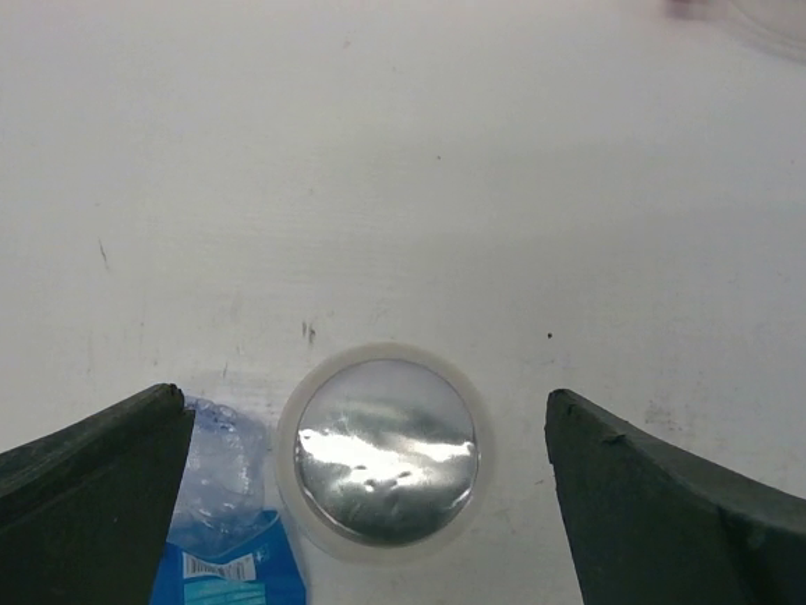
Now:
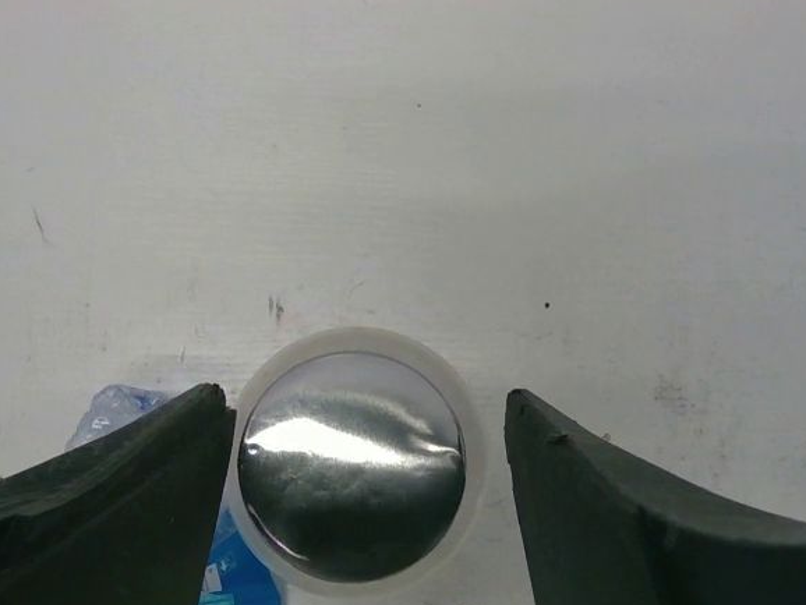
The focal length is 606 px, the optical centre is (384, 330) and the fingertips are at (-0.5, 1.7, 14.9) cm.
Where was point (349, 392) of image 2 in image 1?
[385, 394]
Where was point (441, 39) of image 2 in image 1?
[460, 101]
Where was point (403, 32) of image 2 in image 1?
[427, 95]
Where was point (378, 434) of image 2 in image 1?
[408, 429]
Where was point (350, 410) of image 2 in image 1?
[385, 409]
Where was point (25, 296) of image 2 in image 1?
[87, 315]
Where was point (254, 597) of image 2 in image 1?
[283, 588]
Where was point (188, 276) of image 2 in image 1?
[232, 302]
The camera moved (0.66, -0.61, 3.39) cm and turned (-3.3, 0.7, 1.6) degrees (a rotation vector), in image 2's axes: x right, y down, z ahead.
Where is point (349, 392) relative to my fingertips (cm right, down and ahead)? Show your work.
In image 1: (385, 394)
Lens distortion: small
Corrected for the turn = (385, 394) rotated by (3.3, -0.7, -1.6) degrees = (379, 359)
Disparity in y = 359 - 392 = -33 px
Pixels from centre = 359 - 330 = 29 px
Depth = (focal length · move down - pixels from centre · move ahead) / disparity = (606 · (-0.61) - 29 · 3.39) / (-33) = (-369.66 - 98.31) / (-33) = -467.97 / (-33) = 14.2 cm
Right of the camera = (x - centre x) · depth / focal length = (349 - 384) · 14.2 / 606 = -0.8 cm
Down from the camera = (y - centre y) · depth / focal length = (392 - 330) · 14.2 / 606 = 1.5 cm
From the fingertips = (right, down, depth) - fingertips = (-0.8, 1.5, 14.2) - (-0.5, 1.7, 14.9) = (-0.3, -0.2, -0.7) cm
Between the fingers? yes
